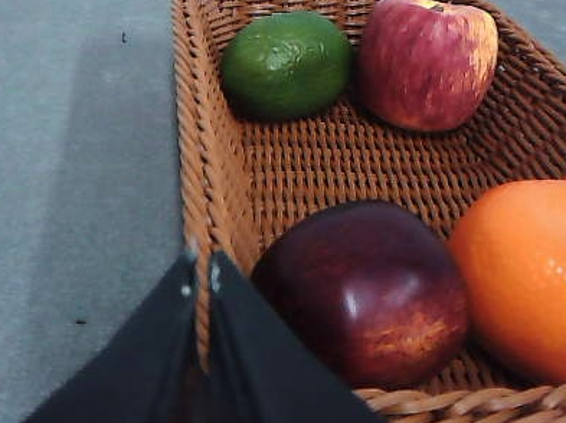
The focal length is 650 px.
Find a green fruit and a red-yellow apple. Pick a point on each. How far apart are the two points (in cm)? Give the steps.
Green fruit: at (287, 66), depth ≈ 33.4 cm
Red-yellow apple: at (428, 59), depth ≈ 32.8 cm
Offset across the image ≈ 7.0 cm
Depth offset = 33.4 - 32.8 = 0.6 cm
Straight-line distance = √(offset across the image² + depth offset²) = √(7.0² + 0.6²) = 7.0 cm
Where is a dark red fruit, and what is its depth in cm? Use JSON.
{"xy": [370, 291], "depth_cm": 19.2}
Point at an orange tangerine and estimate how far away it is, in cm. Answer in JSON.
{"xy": [553, 278], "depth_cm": 20.6}
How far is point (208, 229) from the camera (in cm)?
21.2
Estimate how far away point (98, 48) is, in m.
0.452
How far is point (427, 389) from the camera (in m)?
0.222
